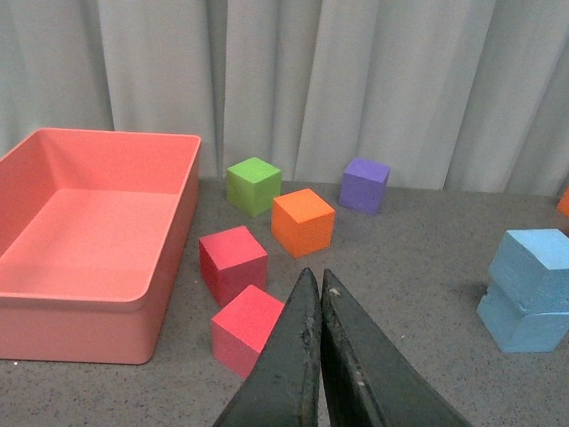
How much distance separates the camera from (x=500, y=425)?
368 mm

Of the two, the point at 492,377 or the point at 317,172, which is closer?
the point at 492,377

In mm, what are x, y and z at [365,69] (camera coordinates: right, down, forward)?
(121, -216, 609)

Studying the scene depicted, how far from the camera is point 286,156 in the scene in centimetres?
70.5

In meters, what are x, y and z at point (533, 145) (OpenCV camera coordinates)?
(0.426, -0.116, 0.698)

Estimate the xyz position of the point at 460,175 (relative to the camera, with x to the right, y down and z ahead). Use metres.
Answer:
(0.315, -0.069, 0.732)

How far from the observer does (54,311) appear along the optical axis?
0.332 metres

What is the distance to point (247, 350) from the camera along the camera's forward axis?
0.355 m

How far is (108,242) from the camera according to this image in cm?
53.9

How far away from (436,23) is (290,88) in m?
0.229

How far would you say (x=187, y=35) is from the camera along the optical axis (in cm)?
58.1

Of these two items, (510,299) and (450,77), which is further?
(450,77)

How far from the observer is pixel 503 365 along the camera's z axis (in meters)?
0.423

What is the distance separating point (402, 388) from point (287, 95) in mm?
622

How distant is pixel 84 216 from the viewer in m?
0.584

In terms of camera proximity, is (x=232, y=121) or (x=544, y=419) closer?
(x=544, y=419)

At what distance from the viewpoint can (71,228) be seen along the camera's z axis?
0.558 meters

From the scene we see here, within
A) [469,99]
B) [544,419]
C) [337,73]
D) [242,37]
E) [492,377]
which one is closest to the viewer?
[544,419]

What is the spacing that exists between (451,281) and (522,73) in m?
0.341

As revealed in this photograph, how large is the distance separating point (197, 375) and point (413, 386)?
0.360 metres

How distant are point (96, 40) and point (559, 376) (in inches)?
29.02

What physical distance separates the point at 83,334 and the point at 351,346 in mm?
349

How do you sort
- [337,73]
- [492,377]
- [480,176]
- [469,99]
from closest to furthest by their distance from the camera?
[492,377] → [337,73] → [469,99] → [480,176]
